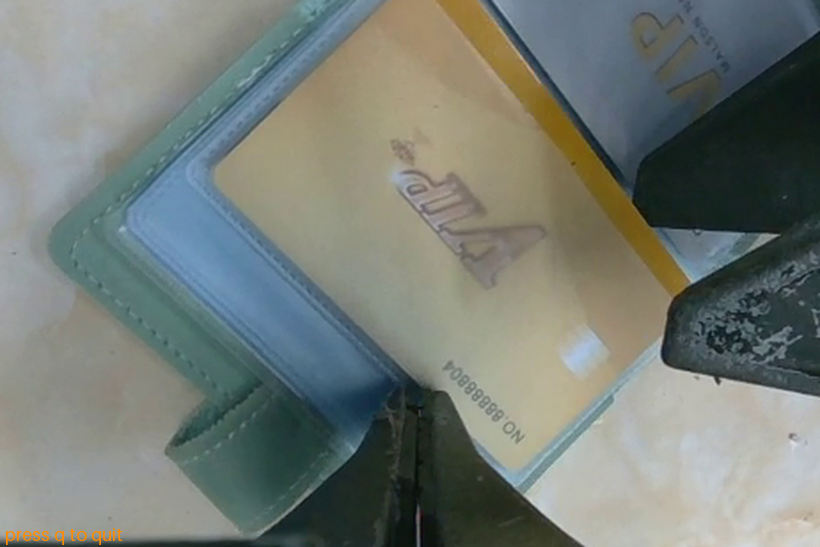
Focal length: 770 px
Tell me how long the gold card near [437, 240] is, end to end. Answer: Estimated 0.085 m.
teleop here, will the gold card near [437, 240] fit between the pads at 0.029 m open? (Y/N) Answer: N
